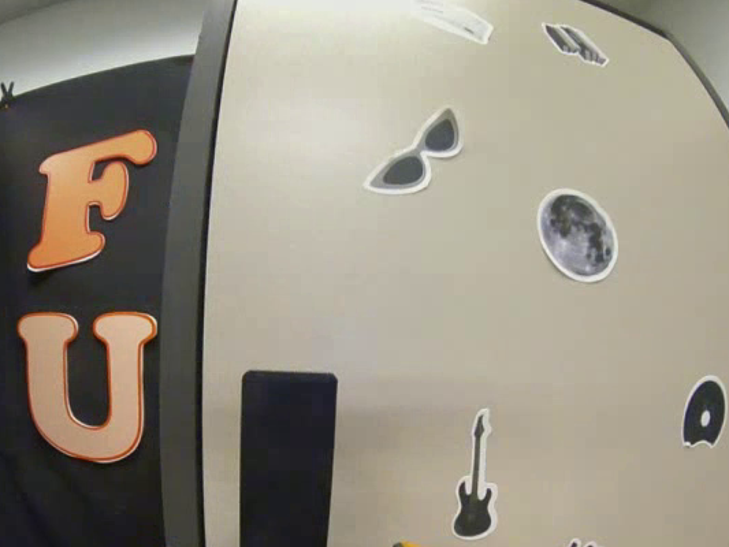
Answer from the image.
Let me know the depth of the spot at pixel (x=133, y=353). 69.2 cm
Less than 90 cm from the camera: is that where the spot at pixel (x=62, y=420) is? yes
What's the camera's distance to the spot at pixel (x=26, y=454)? 61.0 cm
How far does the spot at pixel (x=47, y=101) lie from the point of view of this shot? 77.8 cm
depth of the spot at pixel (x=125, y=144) 77.4 cm
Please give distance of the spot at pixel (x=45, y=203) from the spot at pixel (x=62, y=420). 50.0 cm
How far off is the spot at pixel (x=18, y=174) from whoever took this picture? 73.1 cm
